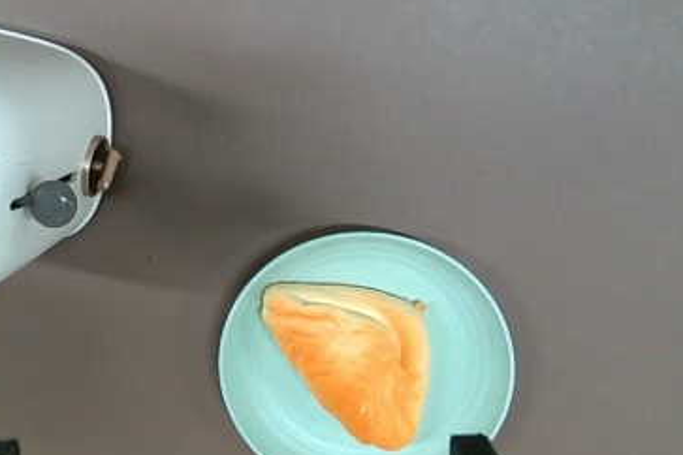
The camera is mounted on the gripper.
### How should the TCP move vertically in its camera image, up or down, to point straight at the smaller tan knob at 102,168?
Up.

### What distance along the pointing axis separates the jaws from the button at 53,203? A rough figure will do.
8 in.

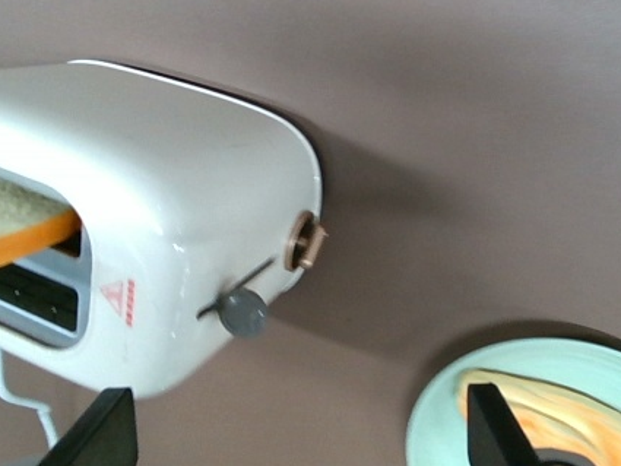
### What distance along the pointing axis separates the jaws from the button at 241,314? A rough figure will do.
4 in.

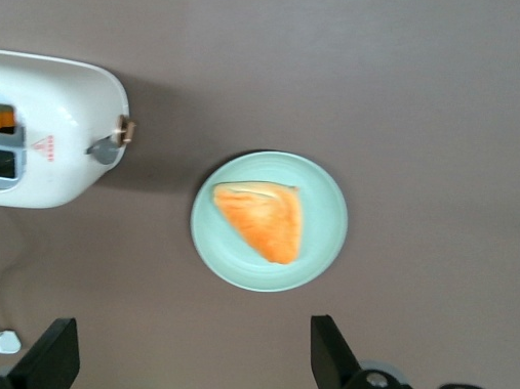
### What distance along the pointing axis separates the jaws from the toaster at 44,126? A rough figure will do.
8 in.

